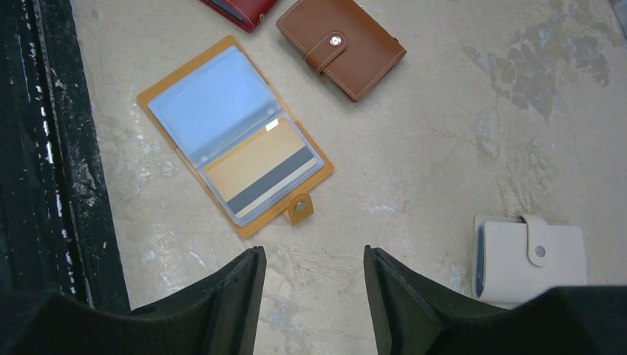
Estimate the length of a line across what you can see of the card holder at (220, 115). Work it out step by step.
Physical span: about 10.2 cm
Edges: (190, 169), (281, 99)
Apparent span = sqrt((281 - 190)^2 + (169 - 99)^2) = 115 px
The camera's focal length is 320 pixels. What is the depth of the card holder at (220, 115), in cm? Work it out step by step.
Distance = focal length * physical span / apparent span = 320 * 10.2 / 115 = 28.4 cm
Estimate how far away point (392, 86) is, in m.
0.317
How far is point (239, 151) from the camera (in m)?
0.281
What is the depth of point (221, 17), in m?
0.303
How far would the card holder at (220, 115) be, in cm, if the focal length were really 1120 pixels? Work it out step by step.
Distance = focal length * physical span / apparent span = 1120 * 10.2 / 115 = 99.3 cm
